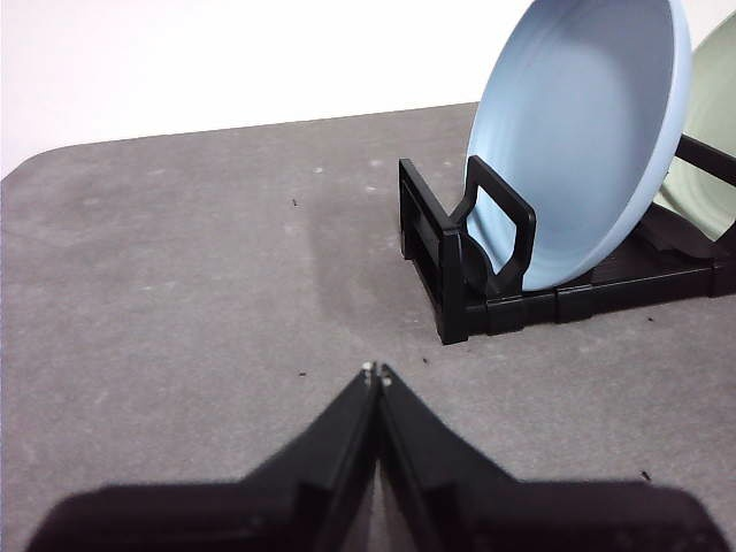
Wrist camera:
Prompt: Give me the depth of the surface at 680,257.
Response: Roughly 36.6 cm.

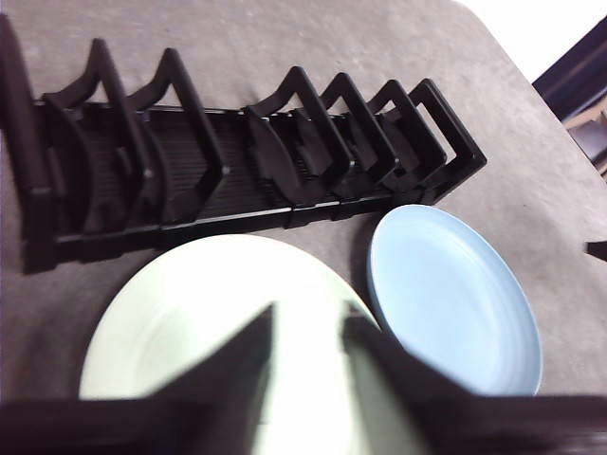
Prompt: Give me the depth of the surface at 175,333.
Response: Roughly 27.1 cm.

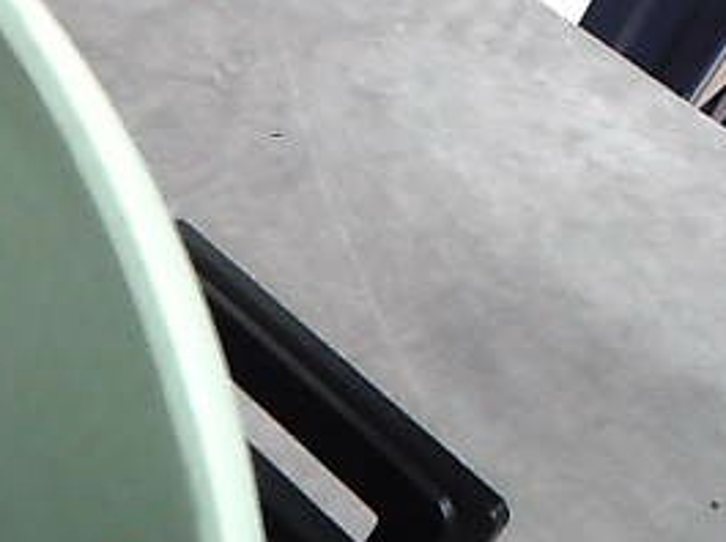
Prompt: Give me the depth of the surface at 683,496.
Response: Roughly 48.6 cm.

